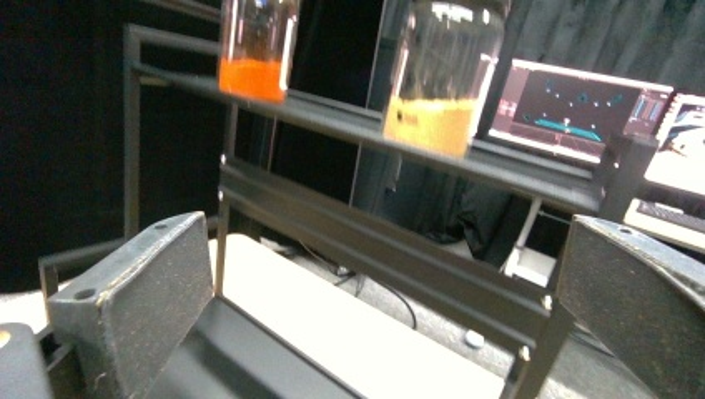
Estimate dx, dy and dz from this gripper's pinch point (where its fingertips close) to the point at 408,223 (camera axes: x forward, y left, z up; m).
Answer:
(2.073, -0.332, -0.130)

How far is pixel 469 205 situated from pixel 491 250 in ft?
0.90

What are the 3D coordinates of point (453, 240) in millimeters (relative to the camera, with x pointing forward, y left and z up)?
(1909, -536, -209)

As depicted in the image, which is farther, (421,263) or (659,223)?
(659,223)

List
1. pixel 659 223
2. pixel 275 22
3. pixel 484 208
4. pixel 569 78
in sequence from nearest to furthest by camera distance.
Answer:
pixel 275 22 < pixel 659 223 < pixel 569 78 < pixel 484 208

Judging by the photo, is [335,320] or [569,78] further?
[569,78]

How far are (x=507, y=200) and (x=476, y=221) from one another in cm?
20.0

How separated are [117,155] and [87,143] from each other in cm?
9.2

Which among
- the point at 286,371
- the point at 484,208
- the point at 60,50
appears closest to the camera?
the point at 286,371

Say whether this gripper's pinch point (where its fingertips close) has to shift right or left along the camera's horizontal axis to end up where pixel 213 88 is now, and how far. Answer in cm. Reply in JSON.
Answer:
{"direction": "left", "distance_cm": 12.0}

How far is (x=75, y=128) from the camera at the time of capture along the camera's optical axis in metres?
1.01

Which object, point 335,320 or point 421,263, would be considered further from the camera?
point 335,320

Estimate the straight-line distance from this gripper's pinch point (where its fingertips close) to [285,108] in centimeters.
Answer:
17.8

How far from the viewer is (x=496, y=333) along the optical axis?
0.26 meters

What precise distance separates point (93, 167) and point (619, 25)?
2.22 meters

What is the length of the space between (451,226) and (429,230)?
13.9cm

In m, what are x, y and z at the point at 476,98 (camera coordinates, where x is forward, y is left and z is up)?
(0.206, -0.071, 0.058)

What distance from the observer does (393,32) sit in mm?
2287

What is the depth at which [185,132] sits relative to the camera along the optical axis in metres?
1.28

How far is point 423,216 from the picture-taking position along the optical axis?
7.262 feet

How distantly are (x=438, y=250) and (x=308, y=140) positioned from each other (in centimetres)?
128.6

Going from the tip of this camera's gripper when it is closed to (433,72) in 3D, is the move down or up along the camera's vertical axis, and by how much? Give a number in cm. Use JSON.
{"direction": "up", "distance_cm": 7.9}

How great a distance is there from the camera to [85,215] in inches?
43.88

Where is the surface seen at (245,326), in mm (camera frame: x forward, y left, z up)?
(385, 114, -135)

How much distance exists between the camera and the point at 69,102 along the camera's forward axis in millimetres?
977

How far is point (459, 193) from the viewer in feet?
6.97

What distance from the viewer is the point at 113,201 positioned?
117.2cm
